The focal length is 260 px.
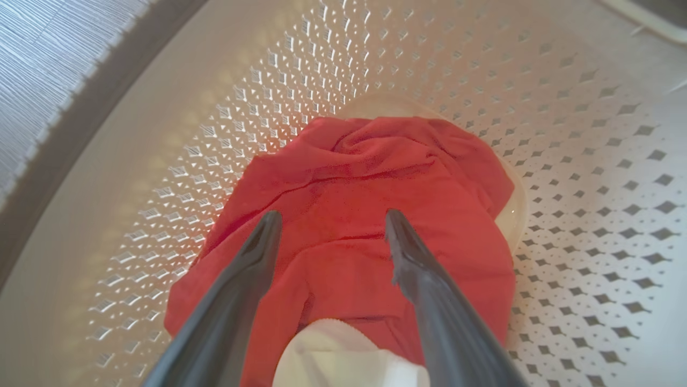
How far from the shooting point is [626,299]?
0.381 feet

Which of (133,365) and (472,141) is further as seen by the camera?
(472,141)

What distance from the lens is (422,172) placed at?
18.3 centimetres

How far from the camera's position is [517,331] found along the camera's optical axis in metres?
0.16

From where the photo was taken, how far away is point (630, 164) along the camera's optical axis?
123mm

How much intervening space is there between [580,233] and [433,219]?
3.32 inches

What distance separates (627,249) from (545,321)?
58 mm

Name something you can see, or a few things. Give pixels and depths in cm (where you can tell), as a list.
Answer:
- basket (591, 162): 13.9 cm
- clothing (376, 156)

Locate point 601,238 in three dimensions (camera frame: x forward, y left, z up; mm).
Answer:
(138, -143, -29)

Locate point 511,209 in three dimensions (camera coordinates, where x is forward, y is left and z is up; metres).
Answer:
(0.196, -0.129, -0.018)

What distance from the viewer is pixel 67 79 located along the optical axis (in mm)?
273

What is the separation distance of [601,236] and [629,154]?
47 millimetres

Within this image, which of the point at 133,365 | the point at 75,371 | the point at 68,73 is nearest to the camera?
the point at 75,371

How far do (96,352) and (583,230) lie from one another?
0.27 m

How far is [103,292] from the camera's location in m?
0.12

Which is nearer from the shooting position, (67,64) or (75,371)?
(75,371)

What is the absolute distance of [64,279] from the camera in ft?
0.34

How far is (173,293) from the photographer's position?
15.7 cm
